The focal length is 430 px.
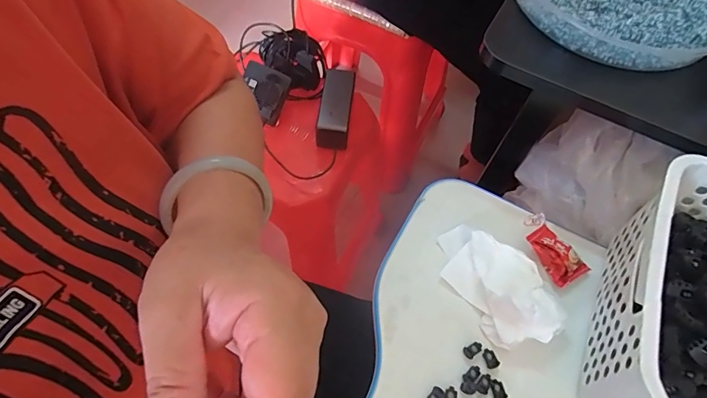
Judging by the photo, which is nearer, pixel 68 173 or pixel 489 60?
pixel 68 173

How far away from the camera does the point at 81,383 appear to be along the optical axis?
23.4 centimetres

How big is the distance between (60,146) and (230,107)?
0.141 metres

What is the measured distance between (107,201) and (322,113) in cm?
44.9

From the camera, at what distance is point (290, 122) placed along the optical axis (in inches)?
28.20

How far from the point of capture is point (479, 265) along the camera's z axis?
384mm

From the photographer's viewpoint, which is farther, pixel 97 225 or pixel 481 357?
pixel 481 357

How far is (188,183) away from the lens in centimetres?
26.2

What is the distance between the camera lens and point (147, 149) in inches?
10.42

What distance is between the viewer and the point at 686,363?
0.285m

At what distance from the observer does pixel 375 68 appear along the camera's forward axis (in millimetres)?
1378

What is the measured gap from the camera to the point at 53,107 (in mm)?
210

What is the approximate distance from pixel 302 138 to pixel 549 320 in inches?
18.93

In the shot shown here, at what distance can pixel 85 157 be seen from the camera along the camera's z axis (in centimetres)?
22.7

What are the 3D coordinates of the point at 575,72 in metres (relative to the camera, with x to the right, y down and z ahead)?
(0.203, -0.116, 0.393)

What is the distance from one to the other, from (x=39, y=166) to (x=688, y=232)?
0.452 metres

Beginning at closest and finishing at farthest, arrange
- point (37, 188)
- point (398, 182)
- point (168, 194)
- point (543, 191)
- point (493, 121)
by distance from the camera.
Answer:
point (37, 188) → point (168, 194) → point (543, 191) → point (493, 121) → point (398, 182)

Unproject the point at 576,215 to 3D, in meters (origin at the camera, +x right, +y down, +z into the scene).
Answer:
(0.235, 0.017, 0.452)

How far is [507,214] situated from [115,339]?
353 millimetres

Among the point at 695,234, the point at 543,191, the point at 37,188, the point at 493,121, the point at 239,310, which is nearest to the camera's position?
the point at 239,310

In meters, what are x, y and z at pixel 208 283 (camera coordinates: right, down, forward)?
(-0.056, 0.033, 0.166)

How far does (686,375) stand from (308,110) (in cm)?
59.3

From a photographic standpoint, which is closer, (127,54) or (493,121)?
(127,54)
